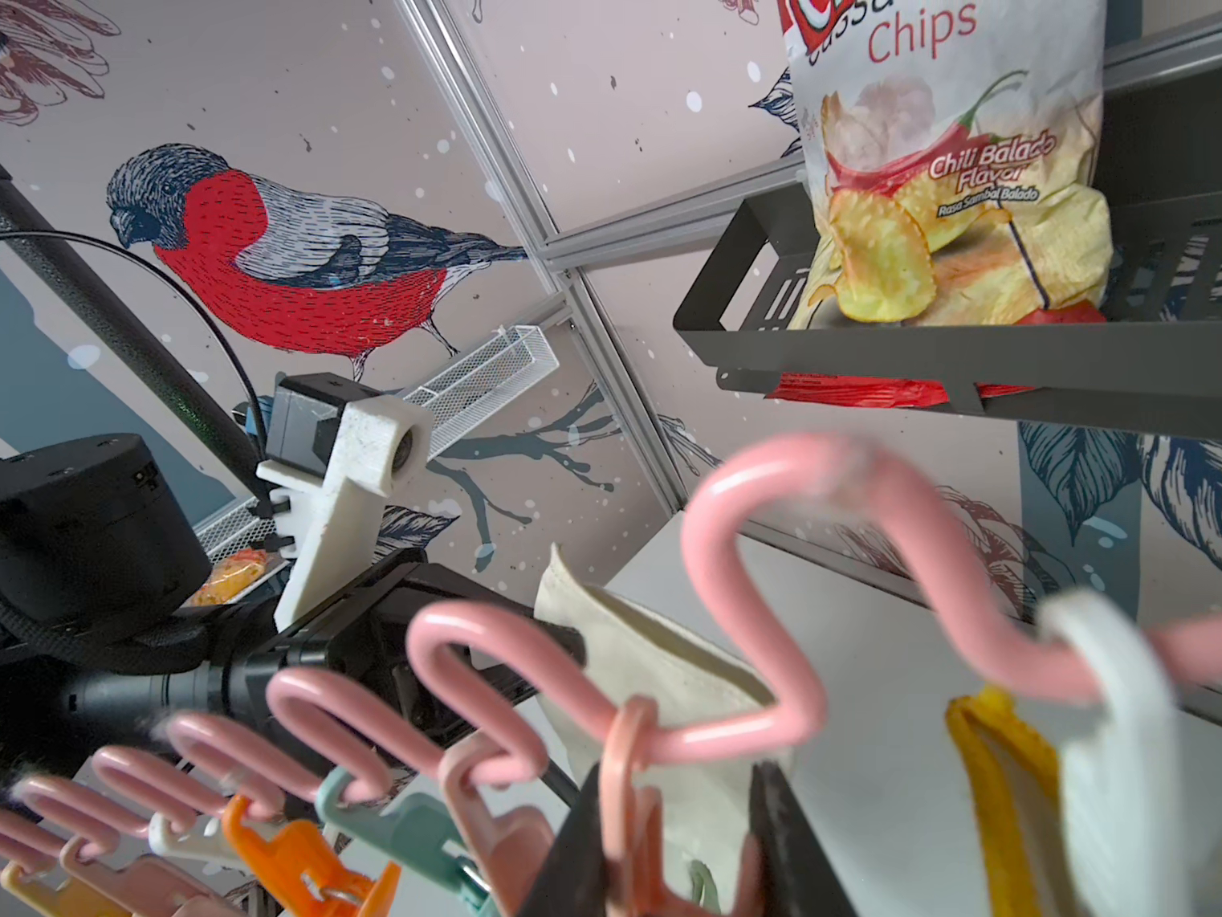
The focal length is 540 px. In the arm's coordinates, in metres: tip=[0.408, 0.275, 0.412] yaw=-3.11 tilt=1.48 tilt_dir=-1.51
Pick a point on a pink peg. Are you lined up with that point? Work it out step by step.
Pink peg: at (649, 868)
Going straight down, the gripper lands at: (683, 784)
Offset right in the picture ≈ -0.002 m
Offset up in the picture ≈ -0.015 m
Picture right, in the arm's axes = (cos(yaw), sin(yaw)) = (cos(-3.11), sin(-3.11)) = (-1.000, -0.032)
Picture up, in the arm's axes = (-sin(yaw), cos(yaw)) = (0.032, -1.000)
Move = offset right · picture right + offset up · picture up = -0.002 · (-1.000, -0.032) + (-0.015) · (0.032, -1.000) = (0.002, 0.015) m
Target = tip + move = (0.408, 0.275) + (0.002, 0.015) = (0.410, 0.290) m
Distance to move = √(0.002² + 0.015²) = 0.015 m
Lined up (within 0.02 m)? 0.015 < 0.02, so yes
